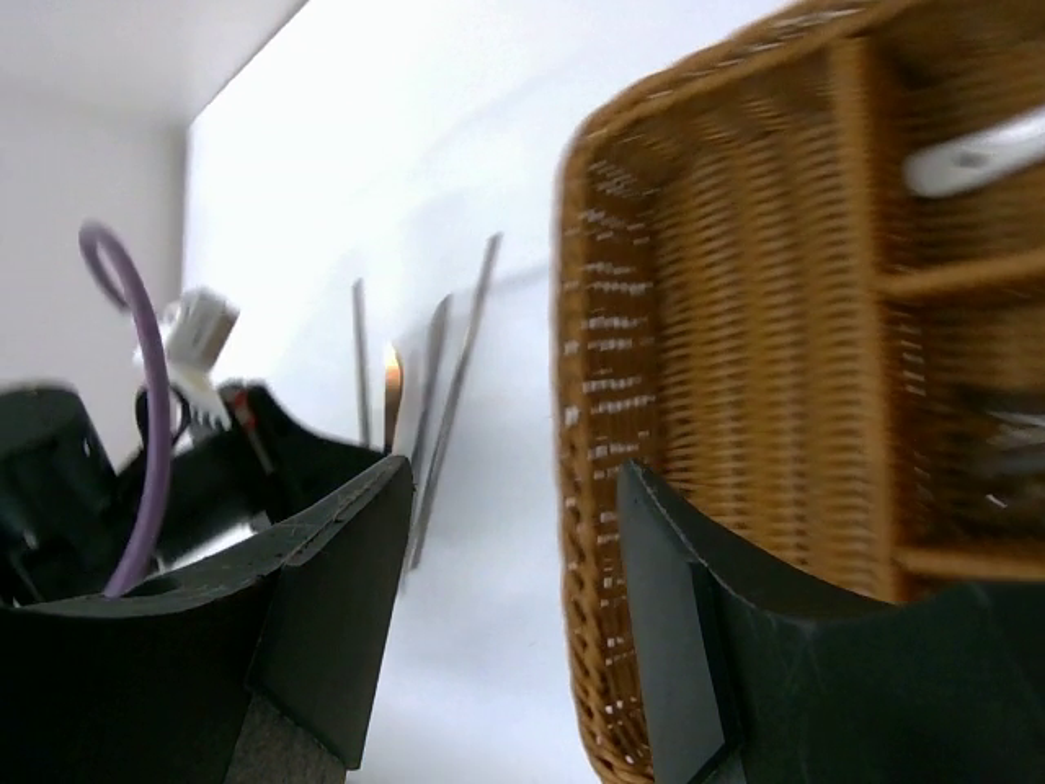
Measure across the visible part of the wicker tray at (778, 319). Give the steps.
Actual size ≈ 15.0 cm
Edge pixels: (559, 391), (956, 391)
Apparent size = 956 - 559 = 397 px
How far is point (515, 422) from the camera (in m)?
0.387
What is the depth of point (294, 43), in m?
0.639
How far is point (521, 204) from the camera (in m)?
0.395
